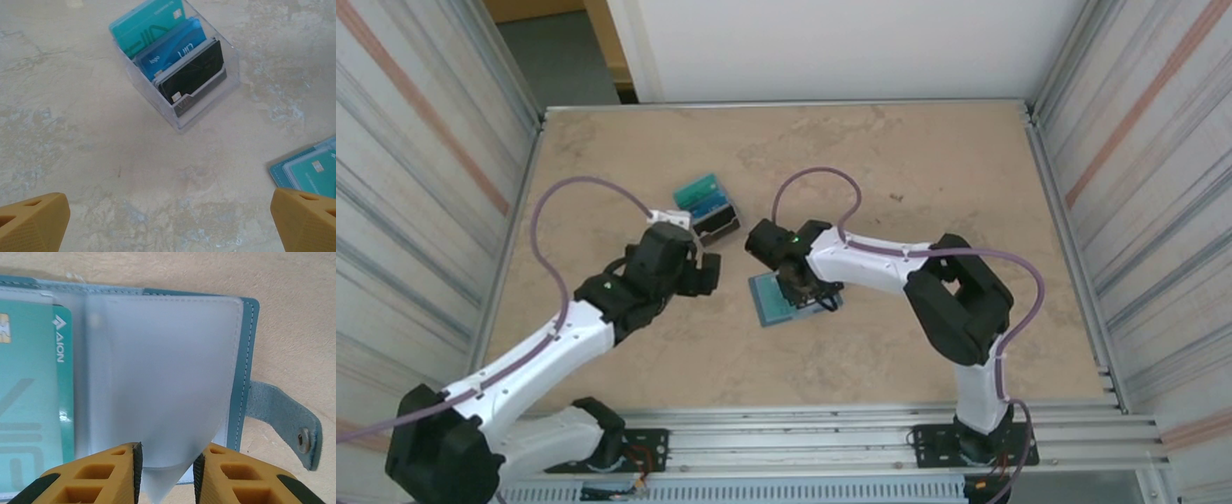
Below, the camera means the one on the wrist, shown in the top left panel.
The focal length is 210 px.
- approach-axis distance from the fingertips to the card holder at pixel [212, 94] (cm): 17.3
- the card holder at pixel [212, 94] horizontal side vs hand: right
